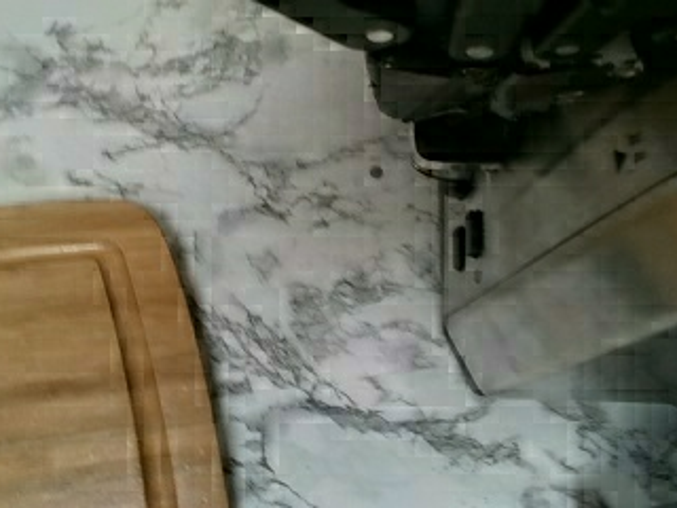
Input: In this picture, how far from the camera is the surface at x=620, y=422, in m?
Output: 0.266 m.
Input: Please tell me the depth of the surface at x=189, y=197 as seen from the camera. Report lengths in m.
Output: 0.268 m.
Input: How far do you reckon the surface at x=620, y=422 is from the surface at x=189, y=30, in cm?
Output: 24.7 cm.
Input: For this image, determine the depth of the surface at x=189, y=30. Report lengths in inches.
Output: 11.4 in.
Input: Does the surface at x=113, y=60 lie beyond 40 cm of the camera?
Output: No.
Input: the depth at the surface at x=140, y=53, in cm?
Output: 28.4 cm.
